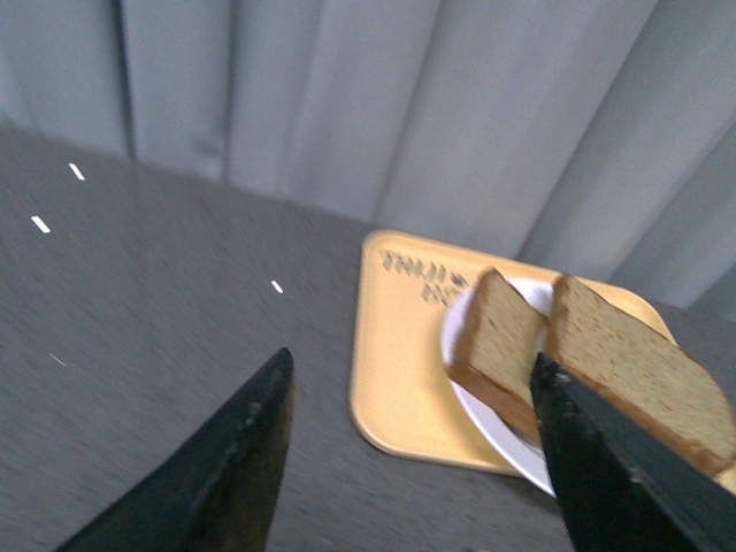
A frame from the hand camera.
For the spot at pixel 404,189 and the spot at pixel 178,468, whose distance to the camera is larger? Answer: spot at pixel 404,189
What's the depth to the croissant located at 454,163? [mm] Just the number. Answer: No croissant visible
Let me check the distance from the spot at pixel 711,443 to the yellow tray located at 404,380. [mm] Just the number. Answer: 207
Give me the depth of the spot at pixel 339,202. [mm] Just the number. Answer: 466
